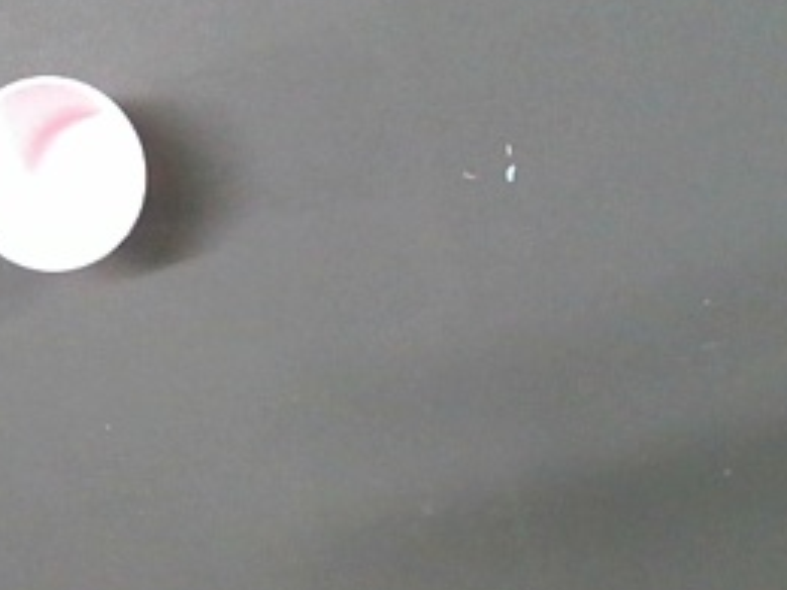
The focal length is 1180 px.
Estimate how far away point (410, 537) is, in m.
0.59
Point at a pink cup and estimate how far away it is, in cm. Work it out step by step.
Pixel: (49, 173)
Opposite edges: (51, 77), (51, 270)
Size in the image = 270 - 77 = 193 px
Actual size ≈ 7.7 cm
Distance from the camera = focal length · actual size / size in the image = 1180 · 7.7 / 193 = 47.1 cm
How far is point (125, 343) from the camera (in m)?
0.57
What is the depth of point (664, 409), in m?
0.57
